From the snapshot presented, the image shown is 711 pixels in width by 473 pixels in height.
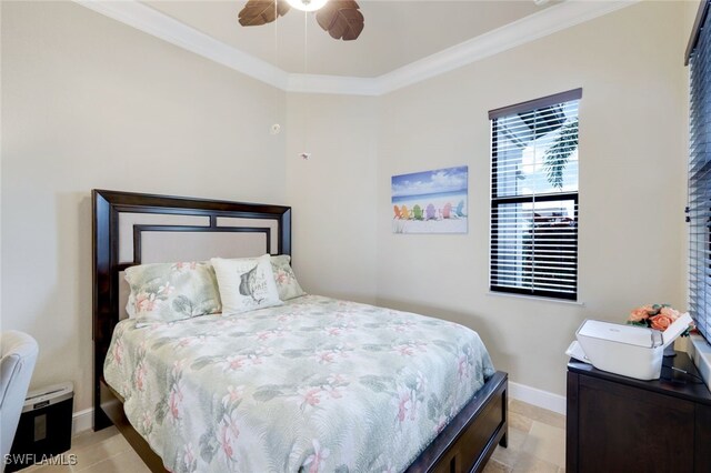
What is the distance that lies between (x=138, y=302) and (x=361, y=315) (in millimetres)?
1439

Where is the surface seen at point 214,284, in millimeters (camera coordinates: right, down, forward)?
(-1039, 357, 2354)

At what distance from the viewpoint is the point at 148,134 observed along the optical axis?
2.44 metres

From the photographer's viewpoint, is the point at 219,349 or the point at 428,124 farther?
the point at 428,124

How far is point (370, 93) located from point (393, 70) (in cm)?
35

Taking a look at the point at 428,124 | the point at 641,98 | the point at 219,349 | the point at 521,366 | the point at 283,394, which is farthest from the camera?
the point at 428,124

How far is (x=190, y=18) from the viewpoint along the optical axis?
8.11 ft

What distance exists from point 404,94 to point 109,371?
10.8 feet

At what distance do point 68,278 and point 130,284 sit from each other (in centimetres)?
39

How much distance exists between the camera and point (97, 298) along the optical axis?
6.94ft

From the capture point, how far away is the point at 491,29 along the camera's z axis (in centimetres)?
254

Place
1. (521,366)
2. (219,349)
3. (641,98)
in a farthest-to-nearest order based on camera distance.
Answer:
(521,366)
(641,98)
(219,349)

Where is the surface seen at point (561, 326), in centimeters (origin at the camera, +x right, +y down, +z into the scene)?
(151, 66, 233)

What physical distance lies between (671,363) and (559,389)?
3.44 ft

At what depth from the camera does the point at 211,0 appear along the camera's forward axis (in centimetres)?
229

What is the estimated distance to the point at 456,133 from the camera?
112 inches

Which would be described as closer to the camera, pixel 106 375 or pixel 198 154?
pixel 106 375

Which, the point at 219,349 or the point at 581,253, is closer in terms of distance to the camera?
the point at 219,349

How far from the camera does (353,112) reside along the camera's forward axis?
11.3 ft

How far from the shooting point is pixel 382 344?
1.65 m

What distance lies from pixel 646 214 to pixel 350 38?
218cm

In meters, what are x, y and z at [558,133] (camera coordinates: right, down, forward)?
(1.51, -0.77, 2.37)

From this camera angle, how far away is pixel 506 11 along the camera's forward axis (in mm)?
2330
